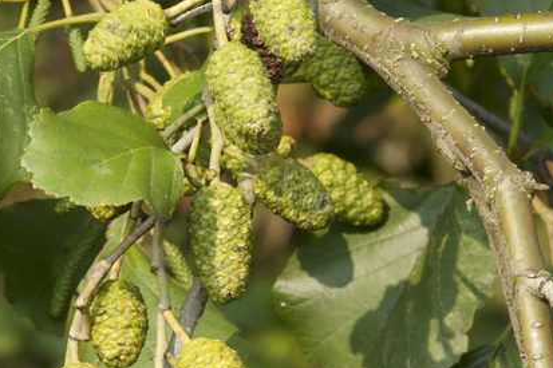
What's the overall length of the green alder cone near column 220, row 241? ~1.8 cm
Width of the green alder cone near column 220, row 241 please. ~0.9 cm
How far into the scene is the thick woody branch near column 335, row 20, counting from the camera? ~31.1 cm
